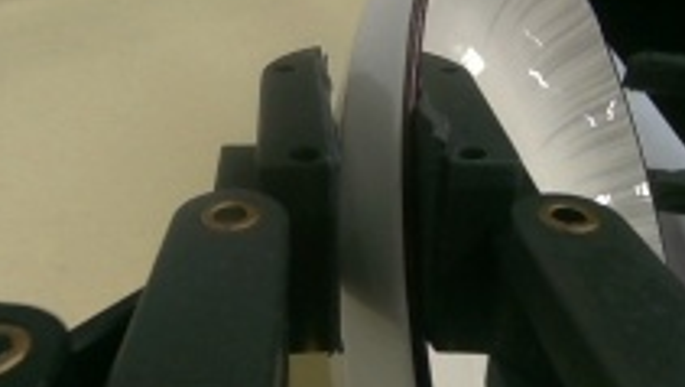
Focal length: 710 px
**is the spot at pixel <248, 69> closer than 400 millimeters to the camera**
Yes.

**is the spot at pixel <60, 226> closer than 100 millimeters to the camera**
No.

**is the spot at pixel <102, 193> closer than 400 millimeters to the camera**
Yes.

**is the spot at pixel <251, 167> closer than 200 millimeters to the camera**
Yes.

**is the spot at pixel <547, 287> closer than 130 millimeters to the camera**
Yes.

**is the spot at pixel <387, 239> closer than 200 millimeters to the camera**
Yes.

